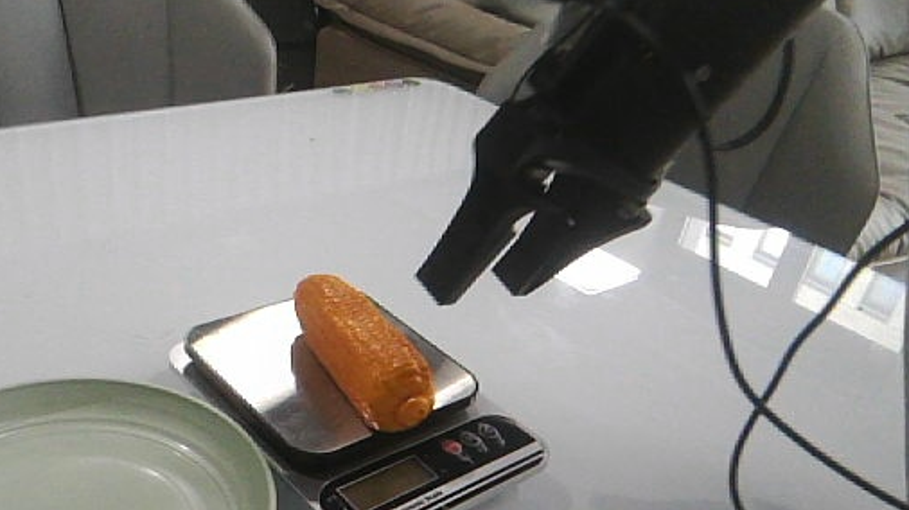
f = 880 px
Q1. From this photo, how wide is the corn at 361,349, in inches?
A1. The width across the corn at 361,349 works out to 1.8 inches.

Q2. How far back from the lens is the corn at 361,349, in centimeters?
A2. Seen from the camera, the corn at 361,349 lies at a depth of 47.3 centimeters.

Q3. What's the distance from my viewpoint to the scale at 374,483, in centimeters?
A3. Measured from the camera, the scale at 374,483 is 46.2 centimeters away.

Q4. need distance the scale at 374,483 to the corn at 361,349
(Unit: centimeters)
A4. The 3D distance between the scale at 374,483 and the corn at 361,349 comes to 7.2 centimeters.

